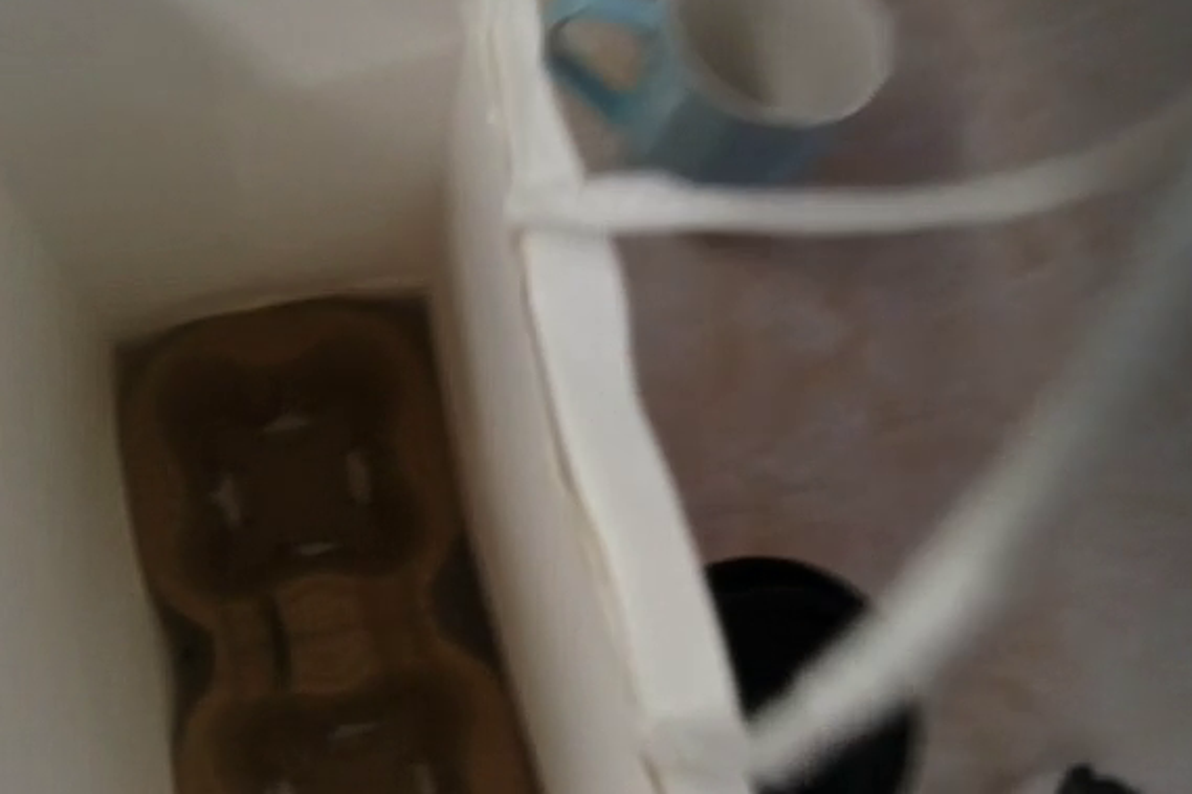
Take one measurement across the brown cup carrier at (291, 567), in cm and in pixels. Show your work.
Real size ≈ 9.9 cm
Endpoints: (154, 591), (464, 539)
Size in the image = sqrt((464 - 154)^2 + (591 - 539)^2) = 314 px
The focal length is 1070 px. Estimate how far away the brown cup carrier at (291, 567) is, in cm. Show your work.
Depth = focal length * real size / size in the image = 1070 * 9.9 / 314 = 33.7 cm
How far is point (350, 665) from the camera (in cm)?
30.7
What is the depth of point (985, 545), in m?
0.431
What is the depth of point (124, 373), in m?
0.318
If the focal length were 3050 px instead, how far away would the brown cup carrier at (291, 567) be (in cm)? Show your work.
Depth = focal length * real size / size in the image = 3050 * 9.9 / 314 = 96.2 cm
